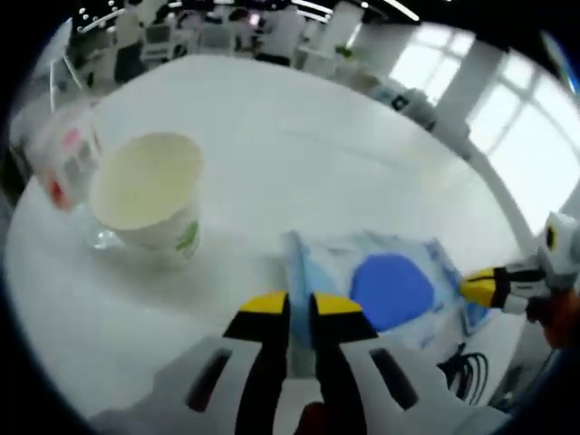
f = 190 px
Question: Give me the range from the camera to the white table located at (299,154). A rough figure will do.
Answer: approximately 26 cm

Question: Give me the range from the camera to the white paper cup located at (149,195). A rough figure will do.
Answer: approximately 7 cm

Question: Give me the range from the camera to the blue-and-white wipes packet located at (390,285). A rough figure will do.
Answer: approximately 15 cm

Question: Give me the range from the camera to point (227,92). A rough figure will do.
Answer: approximately 33 cm

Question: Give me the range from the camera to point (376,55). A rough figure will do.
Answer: approximately 316 cm

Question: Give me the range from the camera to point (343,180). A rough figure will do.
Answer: approximately 25 cm

